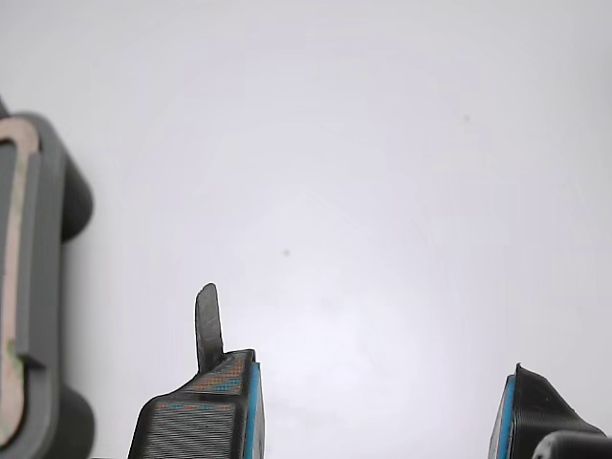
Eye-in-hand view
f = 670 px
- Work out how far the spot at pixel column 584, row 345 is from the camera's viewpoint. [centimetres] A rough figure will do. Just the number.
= 28
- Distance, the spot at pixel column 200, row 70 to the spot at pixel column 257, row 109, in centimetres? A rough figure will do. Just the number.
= 5
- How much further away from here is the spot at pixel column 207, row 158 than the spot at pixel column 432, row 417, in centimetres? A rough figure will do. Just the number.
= 6
